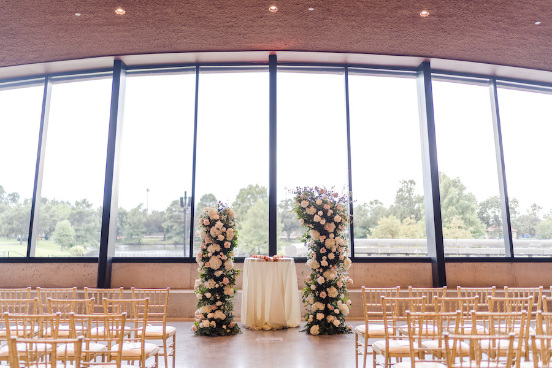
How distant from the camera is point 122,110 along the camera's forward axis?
754 centimetres

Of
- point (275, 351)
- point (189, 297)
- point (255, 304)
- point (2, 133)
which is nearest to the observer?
point (275, 351)

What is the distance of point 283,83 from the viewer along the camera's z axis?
764cm

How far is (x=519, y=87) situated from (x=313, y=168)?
188 inches

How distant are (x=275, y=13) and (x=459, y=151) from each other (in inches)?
177

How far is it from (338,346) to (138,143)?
520 centimetres

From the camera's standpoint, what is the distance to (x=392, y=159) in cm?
751

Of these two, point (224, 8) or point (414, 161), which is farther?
point (414, 161)

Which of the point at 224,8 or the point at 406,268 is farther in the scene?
the point at 406,268

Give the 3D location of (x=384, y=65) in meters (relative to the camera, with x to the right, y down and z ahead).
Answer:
(2.18, -2.38, 7.69)

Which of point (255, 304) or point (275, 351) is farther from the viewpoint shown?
point (255, 304)

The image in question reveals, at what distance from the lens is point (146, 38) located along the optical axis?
6461 mm

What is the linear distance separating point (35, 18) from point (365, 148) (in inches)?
232

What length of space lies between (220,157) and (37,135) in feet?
12.1

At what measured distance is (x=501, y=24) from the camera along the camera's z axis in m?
5.92

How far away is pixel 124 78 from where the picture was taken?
7.57 meters

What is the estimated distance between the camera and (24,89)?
7809 millimetres

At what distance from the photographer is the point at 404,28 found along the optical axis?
618 cm

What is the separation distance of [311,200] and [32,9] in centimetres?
483

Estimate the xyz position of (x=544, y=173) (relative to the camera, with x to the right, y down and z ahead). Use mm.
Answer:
(5470, -206, 7754)

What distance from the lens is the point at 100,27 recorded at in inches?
238

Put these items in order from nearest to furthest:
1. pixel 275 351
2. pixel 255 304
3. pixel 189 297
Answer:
pixel 275 351 → pixel 255 304 → pixel 189 297

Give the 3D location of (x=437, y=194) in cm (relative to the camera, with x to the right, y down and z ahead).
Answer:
(301, 19, 713)
